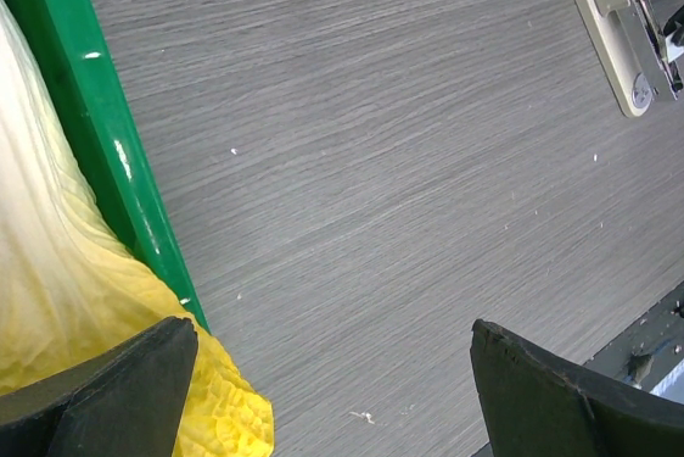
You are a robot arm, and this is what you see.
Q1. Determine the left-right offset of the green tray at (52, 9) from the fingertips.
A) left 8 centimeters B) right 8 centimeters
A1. A)

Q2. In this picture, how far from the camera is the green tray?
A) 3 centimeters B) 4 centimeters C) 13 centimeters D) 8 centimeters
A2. C)

